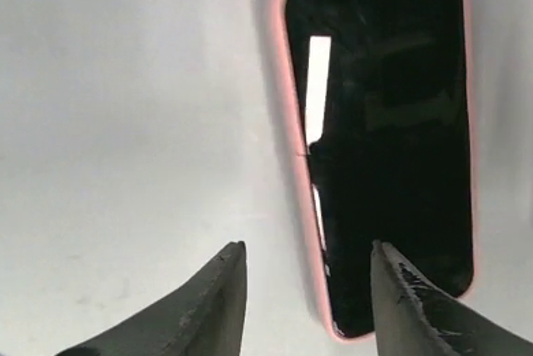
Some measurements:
- finger-to-phone at (369, 30) gap: 3.5 inches
